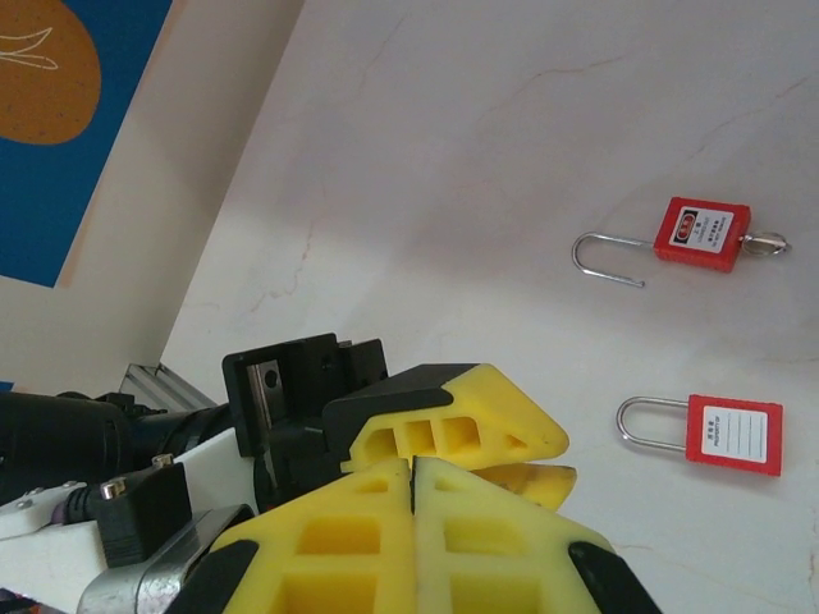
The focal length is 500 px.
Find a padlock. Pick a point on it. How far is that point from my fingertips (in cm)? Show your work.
Where the fingertips would meet: pixel (414, 486), depth ≈ 9.4 cm
Padlock: pixel (735, 434), depth ≈ 27.8 cm
Forward = object depth - fingertip depth = 27.8 - 9.4 = 18.4 cm
Right of the fingertips ≈ 18.2 cm
Down from the fingertips ≈ 3.7 cm
Straight-line distance = √(forward² + right² + down²) = √(18.4² + 18.2² + 3.7²) = 26.1 cm
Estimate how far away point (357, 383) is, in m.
0.194
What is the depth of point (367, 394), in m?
0.155
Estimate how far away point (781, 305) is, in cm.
29.7
